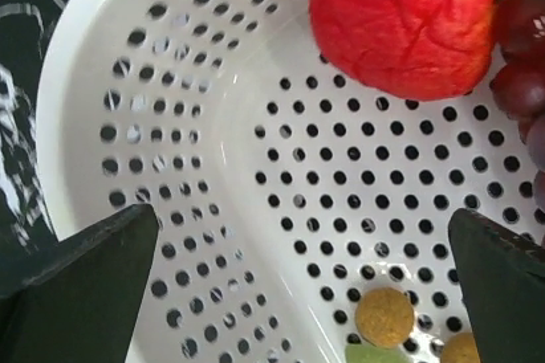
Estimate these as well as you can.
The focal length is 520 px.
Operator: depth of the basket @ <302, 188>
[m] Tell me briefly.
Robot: Around 0.229m.
